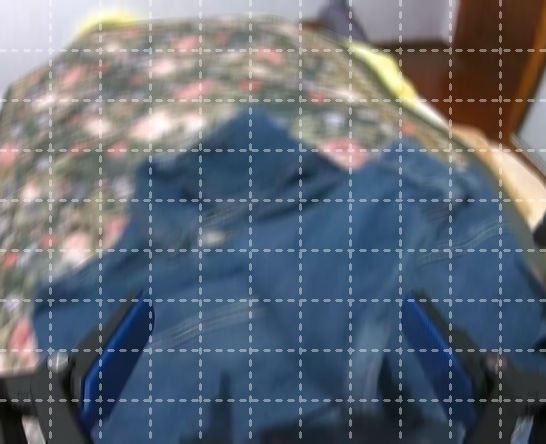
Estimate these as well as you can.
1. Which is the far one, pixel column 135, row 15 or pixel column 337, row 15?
Pixel column 337, row 15 sits farther back.
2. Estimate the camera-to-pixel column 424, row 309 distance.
I'd estimate 9.4 centimeters.
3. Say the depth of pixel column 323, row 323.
Its depth is about 22.4 centimeters.
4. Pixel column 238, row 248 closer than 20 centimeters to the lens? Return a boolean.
false
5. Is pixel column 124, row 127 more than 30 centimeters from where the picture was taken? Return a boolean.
true
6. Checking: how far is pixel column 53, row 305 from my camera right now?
Roughly 26.6 centimeters from the viewpoint.
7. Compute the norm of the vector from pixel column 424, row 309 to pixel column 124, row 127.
Best guess: 44.1 centimeters.
